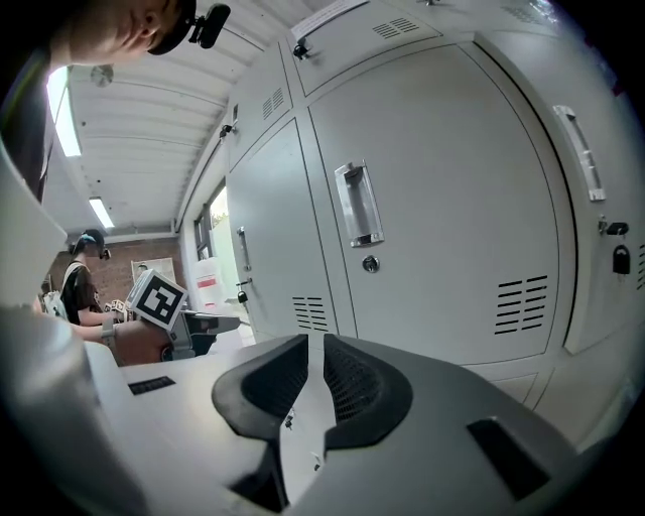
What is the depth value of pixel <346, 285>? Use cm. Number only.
20.4

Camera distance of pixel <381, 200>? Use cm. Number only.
16.3

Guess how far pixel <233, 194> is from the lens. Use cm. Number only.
35.4

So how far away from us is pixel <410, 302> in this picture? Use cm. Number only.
15.7

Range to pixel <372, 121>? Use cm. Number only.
14.8

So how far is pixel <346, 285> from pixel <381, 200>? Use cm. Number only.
11.8

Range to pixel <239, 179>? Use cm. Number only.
33.0

